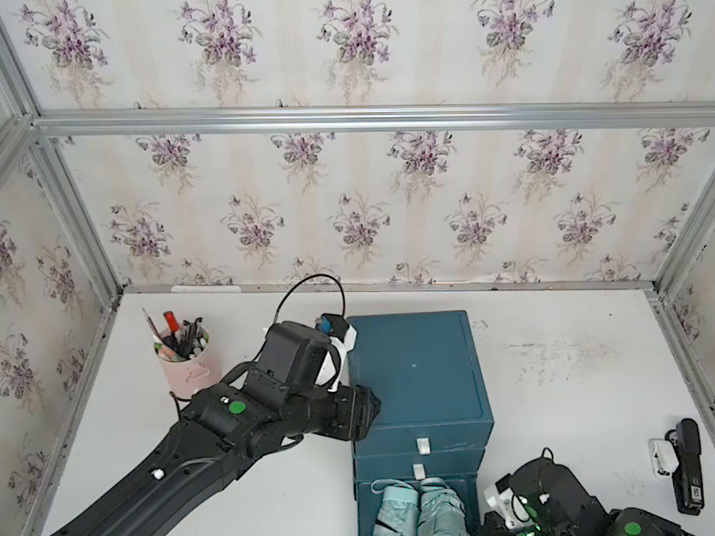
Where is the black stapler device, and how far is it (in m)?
(689, 481), 0.914 m
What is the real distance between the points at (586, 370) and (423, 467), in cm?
44.9
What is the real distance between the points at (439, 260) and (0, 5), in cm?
85.1
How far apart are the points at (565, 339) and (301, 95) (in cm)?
66.6
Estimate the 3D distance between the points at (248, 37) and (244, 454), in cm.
67.2
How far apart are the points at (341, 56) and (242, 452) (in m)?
0.677
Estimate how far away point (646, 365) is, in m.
1.123
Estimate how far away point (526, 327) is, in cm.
118.0
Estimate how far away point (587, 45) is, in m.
0.911
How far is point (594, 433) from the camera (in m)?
1.008
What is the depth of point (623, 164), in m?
1.069
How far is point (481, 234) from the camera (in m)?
1.191
